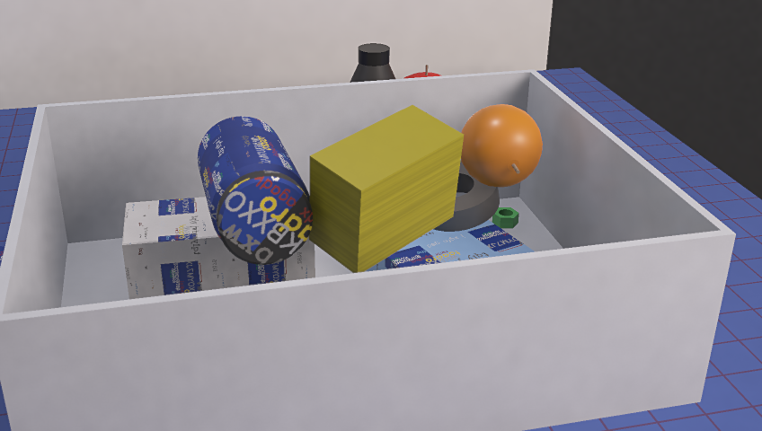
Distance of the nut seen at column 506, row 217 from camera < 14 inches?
No.
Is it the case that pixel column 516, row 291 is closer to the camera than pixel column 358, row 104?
Yes.
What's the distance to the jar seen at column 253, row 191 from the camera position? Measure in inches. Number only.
21.1
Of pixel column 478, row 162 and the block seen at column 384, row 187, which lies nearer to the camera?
block seen at column 384, row 187
